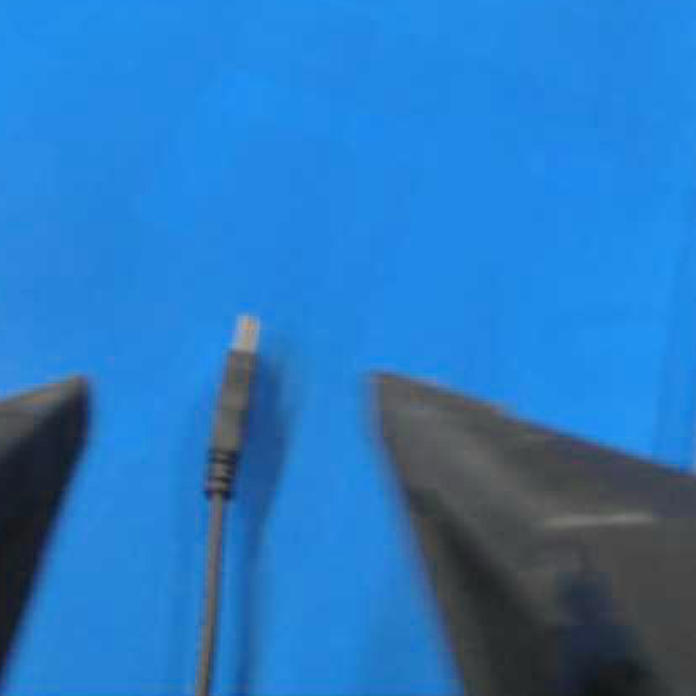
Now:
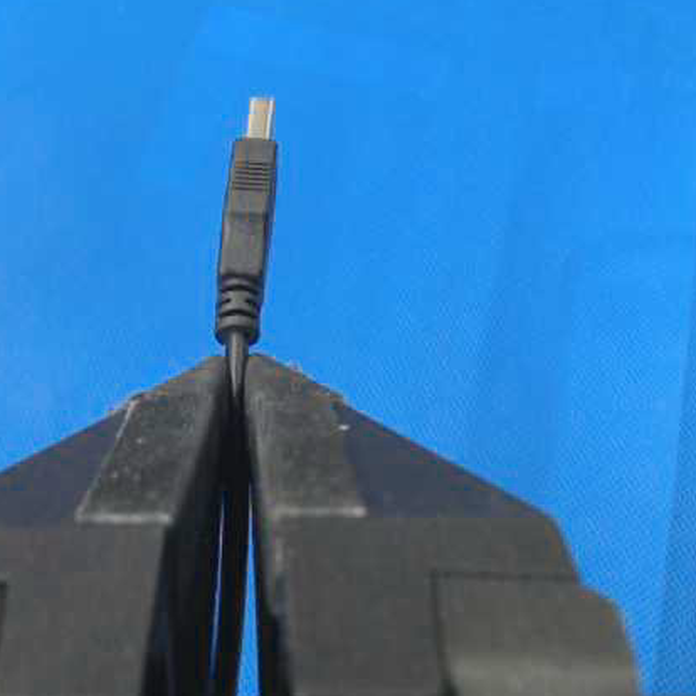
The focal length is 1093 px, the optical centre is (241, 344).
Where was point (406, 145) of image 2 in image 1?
[394, 206]
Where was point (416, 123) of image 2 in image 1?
[405, 187]
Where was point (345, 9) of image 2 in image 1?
[345, 82]
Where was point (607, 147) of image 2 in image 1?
[586, 223]
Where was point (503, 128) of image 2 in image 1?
[488, 199]
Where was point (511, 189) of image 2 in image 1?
[493, 253]
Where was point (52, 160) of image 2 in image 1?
[54, 192]
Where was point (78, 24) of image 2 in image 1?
[91, 74]
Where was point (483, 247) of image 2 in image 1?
[463, 304]
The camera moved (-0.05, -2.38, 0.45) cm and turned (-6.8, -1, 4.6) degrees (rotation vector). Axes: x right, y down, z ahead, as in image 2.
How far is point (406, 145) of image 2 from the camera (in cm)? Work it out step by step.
In image 1: (394, 206)
Lens distortion: small
With the camera's turn undone = (394, 206) rotated by (6.8, 1, -4.6) degrees = (400, 58)
Disparity in y = 58 - 145 = -87 px
Pixels from centre = 58 - 344 = -286 px
Depth = (focal length × move down - pixels from centre × move ahead) / disparity = (1093 × (-2.38) - (-286) × 0.45) / (-87) = (-2601.34 - (-128.7)) / (-87) = -2472.64 / (-87) = 28.4 cm
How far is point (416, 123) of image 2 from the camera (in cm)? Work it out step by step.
In image 1: (405, 187)
Lens distortion: small
With the camera's turn undone = (405, 187) rotated by (6.8, 1, -4.6) degrees = (410, 37)
Disparity in y = 37 - 123 = -86 px
Pixels from centre = 37 - 344 = -307 px
Depth = (focal length × move down - pixels from centre × move ahead) / disparity = (1093 × (-2.38) - (-307) × 0.45) / (-86) = (-2601.34 - (-138.15)) / (-86) = -2463.19 / (-86) = 28.6 cm
